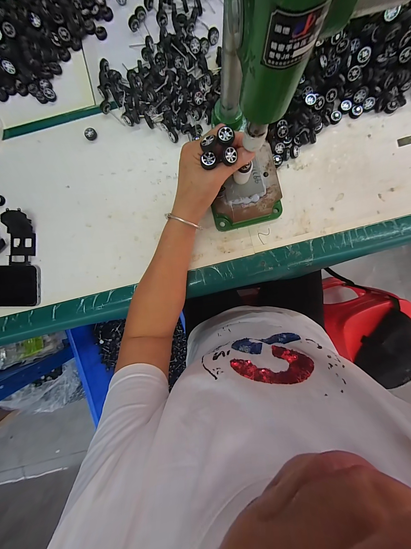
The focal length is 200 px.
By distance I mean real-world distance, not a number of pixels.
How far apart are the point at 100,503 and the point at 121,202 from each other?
38.3cm

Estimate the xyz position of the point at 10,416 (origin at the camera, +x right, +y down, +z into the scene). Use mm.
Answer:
(-1128, 822, 1164)

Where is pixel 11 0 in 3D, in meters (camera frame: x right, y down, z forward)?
(-0.315, -0.445, 0.327)

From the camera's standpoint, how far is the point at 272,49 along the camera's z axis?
0.401 ft

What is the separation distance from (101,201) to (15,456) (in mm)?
1801

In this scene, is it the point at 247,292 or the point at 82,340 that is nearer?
the point at 247,292

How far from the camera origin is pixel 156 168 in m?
0.364

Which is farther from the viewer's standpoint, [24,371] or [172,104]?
[24,371]

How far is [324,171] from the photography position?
0.352 metres

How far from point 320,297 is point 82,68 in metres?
0.747

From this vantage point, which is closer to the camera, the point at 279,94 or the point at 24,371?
the point at 279,94

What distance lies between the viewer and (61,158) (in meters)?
0.371

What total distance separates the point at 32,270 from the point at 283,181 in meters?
0.480

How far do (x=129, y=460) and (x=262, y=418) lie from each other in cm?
12.2

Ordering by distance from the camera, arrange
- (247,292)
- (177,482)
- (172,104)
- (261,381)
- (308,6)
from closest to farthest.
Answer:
(308,6)
(177,482)
(261,381)
(172,104)
(247,292)

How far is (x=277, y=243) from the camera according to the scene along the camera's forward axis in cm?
35.7

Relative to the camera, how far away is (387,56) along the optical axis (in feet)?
1.028

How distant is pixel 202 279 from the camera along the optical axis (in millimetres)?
363

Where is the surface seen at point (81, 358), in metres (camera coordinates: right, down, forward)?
(-0.529, 0.358, 0.861)

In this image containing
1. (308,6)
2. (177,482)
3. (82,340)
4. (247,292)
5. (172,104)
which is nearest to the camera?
(308,6)

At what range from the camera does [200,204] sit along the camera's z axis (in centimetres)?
26.2

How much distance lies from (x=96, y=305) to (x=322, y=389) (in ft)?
1.197

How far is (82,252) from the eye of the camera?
1.212 ft
